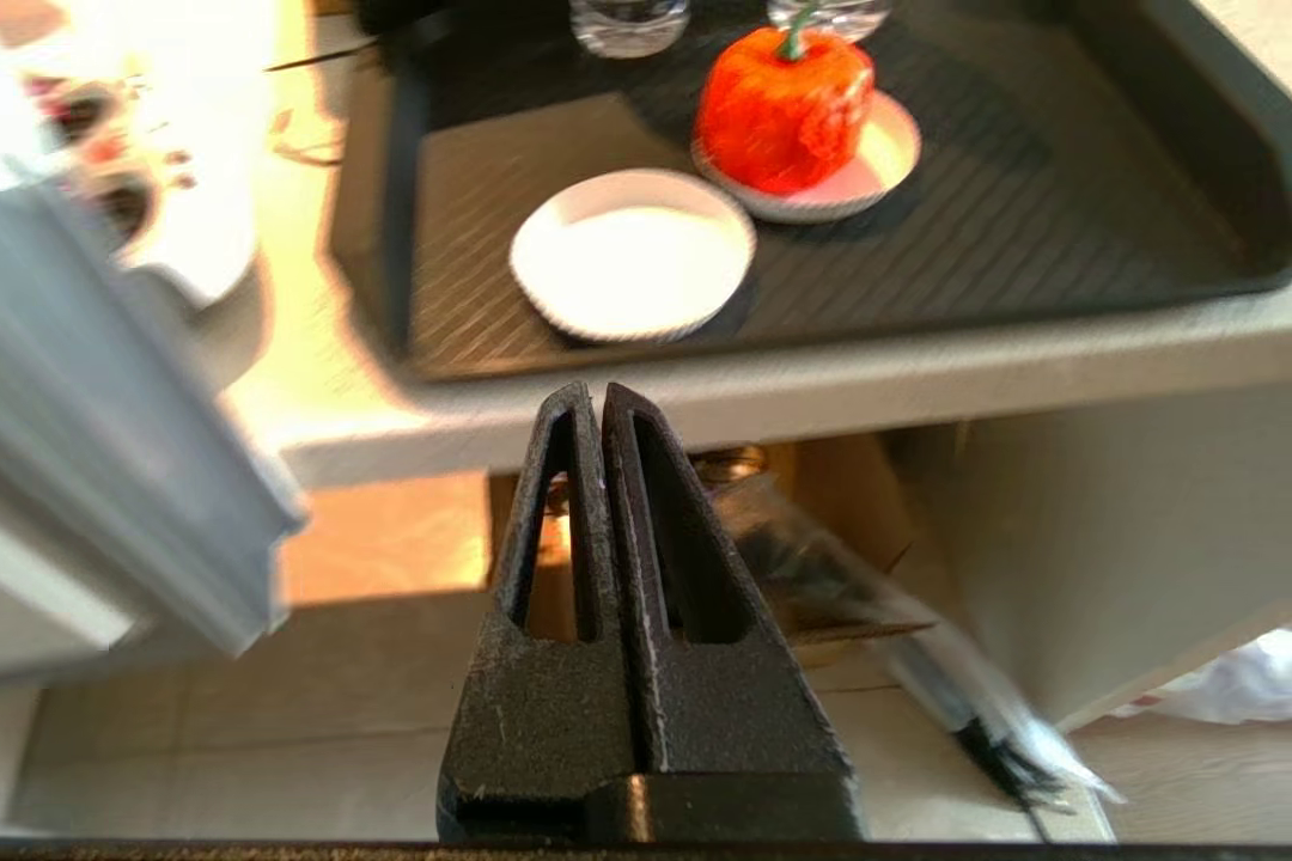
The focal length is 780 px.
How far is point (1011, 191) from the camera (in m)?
0.390
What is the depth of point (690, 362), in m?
0.345
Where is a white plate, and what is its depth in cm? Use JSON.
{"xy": [883, 141], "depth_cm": 39.9}
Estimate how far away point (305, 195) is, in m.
0.434
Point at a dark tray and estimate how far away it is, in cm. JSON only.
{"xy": [1096, 199], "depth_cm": 38.2}
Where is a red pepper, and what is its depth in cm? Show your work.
Location: (782, 105)
Edges: (706, 84), (861, 131)
Apparent span = √((861 − 706)² + (131 − 84)²) = 162 px
Actual span ≈ 7.9 cm
Distance from the camera = focal length × actual span / apparent span = 780 × 7.9 / 162 = 38.0 cm
